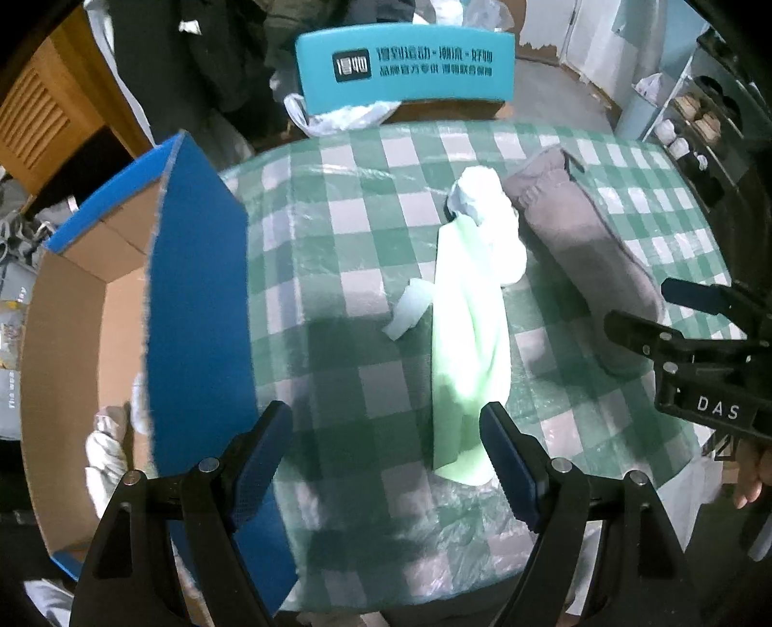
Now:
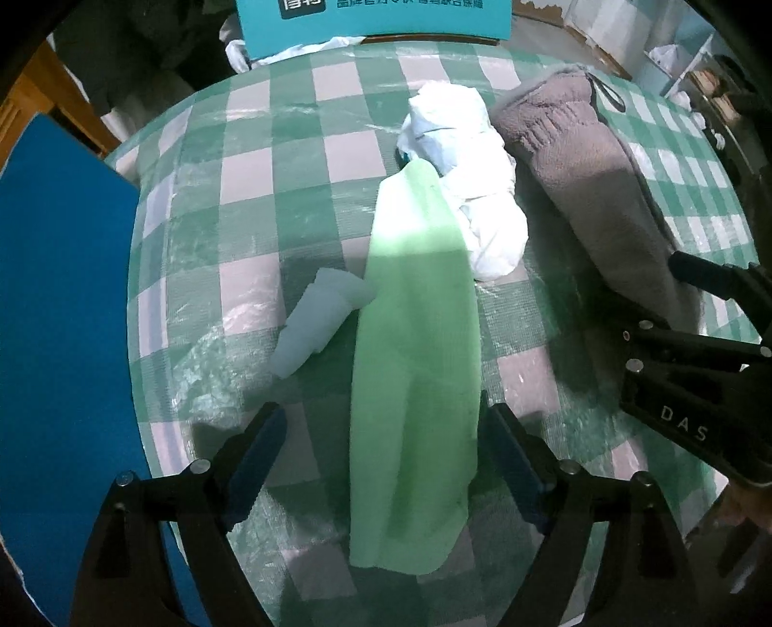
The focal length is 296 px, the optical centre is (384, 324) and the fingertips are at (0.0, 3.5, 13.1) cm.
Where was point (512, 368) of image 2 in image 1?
[524, 340]
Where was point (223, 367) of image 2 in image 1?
[348, 336]
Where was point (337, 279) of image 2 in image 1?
[422, 285]
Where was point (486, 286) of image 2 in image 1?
[504, 291]
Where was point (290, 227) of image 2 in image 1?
[385, 253]
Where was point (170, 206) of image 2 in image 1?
[293, 230]
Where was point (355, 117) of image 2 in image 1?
[416, 181]
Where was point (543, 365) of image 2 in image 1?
[543, 340]
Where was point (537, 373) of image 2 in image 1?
[540, 344]
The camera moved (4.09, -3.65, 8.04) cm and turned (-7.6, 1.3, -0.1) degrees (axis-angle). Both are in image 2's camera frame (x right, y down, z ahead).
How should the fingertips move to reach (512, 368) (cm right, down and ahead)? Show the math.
Match in image 1: (524, 340)
Lens distortion: small
With the camera's turn undone = (524, 340) rotated by (7.6, -1.3, 0.1) degrees = (516, 301)
Parallax in y = 301 - 368 = -67 px
Pixels from centre = 301 - 324 = -23 px
Depth = (focal length * move down - pixels from centre * move ahead) / parallax = (296 * (-3.65) - (-23) * 8.04) / (-67) = (-1080.4 - (-184.92)) / (-67) = -895.48 / (-67) = 13.4 cm
Right of the camera: about 6.2 cm
Down from the camera: about 2.1 cm
From the fingertips = (right, down, depth) - fingertips = (6.2, 2.1, 13.4) - (0.0, 3.5, 13.1) = (6.2, -1.4, 0.3) cm
Between the fingers? no
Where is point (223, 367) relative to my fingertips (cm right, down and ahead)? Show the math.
Match in image 1: (348, 336)
Lens distortion: too large to triangulate
Depth: about 11.5 cm
Right of the camera: about -7.0 cm
Down from the camera: about 1.9 cm
From the fingertips = (right, down, depth) - fingertips = (-7.0, 1.9, 11.5) - (0.0, 3.5, 13.1) = (-7.0, -1.6, -1.6) cm
Between the fingers? no
